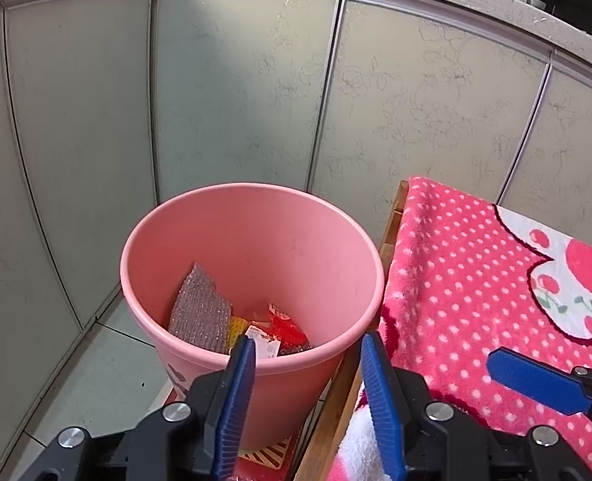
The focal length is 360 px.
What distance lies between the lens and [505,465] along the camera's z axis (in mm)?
58

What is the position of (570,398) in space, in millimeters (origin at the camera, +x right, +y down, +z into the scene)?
(120, 69, 114)

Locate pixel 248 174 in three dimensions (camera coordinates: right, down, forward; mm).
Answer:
(-102, -142, 765)

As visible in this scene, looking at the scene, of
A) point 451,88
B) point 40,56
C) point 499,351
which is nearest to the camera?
point 499,351

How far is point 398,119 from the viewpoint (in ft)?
2.028

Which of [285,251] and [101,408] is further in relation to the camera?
[101,408]

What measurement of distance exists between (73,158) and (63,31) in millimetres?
221

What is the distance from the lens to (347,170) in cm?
70.3

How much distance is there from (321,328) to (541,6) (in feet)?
2.385

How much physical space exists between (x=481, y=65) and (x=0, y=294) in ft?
2.851

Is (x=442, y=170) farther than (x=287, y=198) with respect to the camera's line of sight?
Yes

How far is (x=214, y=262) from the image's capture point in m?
0.408

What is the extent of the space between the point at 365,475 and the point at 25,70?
58.6cm

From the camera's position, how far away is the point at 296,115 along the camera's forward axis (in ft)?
2.174

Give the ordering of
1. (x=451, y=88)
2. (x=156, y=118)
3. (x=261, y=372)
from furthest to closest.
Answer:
(x=156, y=118) > (x=451, y=88) > (x=261, y=372)

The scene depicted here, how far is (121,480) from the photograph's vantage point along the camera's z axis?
0.062 meters

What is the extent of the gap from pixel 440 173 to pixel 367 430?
0.586m

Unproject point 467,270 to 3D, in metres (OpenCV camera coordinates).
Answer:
(0.162, 0.027, 0.316)

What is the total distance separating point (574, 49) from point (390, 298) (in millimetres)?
584

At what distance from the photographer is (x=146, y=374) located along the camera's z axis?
66.3cm

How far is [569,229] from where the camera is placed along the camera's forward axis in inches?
24.71

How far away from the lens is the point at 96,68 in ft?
1.664

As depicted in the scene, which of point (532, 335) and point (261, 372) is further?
point (532, 335)
